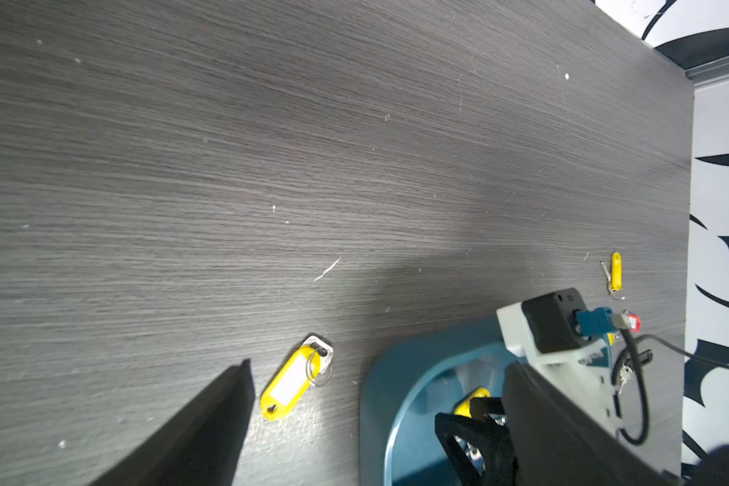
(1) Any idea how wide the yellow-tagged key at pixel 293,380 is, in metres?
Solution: About 0.023m.
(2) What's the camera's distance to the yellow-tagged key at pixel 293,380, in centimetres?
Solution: It's about 19.7cm away.
